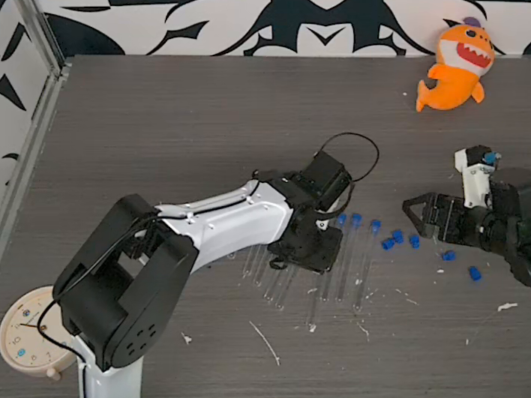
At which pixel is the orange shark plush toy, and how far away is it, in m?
(464, 52), 1.142 m
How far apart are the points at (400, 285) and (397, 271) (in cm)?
2.6
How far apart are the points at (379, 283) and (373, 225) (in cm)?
10.1
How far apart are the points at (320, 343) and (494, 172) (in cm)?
36.8
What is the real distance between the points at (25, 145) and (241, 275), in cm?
56.5
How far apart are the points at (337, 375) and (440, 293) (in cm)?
21.2
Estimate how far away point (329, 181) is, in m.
0.758
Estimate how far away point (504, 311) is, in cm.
88.6
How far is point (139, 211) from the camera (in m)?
0.526
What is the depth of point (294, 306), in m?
0.884
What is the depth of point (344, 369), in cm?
83.2
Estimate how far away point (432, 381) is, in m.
0.820
